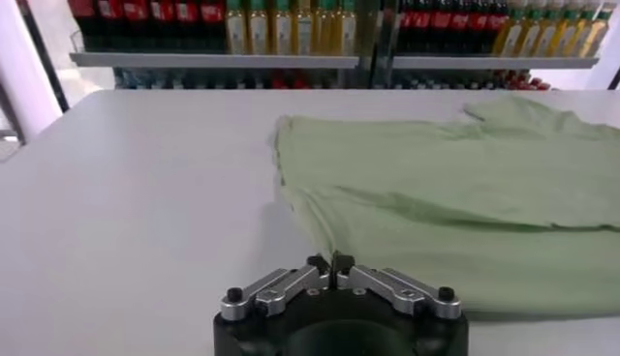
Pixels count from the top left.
more distant of the point at (122,164) / the point at (107,74): the point at (107,74)
true distance the point at (107,74) to the point at (122,164): 4.3 feet
camera range to the point at (327,212): 1.0 feet
depth of the point at (0,115): 5.1 feet
the point at (591,333) distance from the point at (428,83): 4.0 feet
true distance the point at (327,212) to the point at (0,115): 6.6 feet
depth at the point at (591,333): 0.7 feet
the point at (428,83) distance to camera: 4.3 feet
